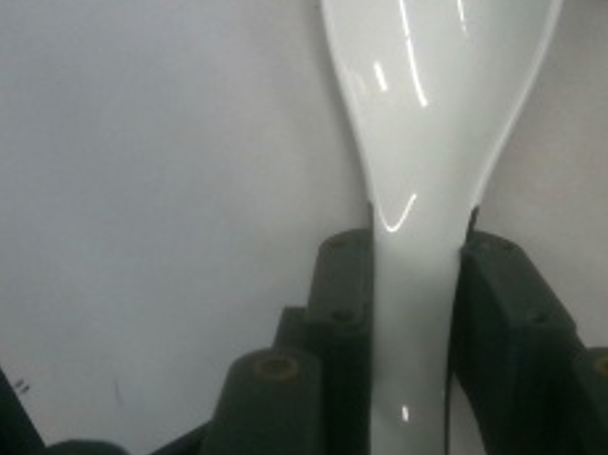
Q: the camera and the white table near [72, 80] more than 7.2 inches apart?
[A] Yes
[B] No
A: [B]
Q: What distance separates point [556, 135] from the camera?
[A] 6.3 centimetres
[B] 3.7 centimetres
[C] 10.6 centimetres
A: [C]
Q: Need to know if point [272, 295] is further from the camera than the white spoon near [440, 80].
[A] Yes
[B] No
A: [A]
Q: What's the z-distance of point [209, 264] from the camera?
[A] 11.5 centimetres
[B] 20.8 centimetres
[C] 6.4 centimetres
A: [A]
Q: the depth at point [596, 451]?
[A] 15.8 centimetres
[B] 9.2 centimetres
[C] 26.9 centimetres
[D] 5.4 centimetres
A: [D]
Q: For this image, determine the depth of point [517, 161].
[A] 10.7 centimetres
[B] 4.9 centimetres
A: [A]
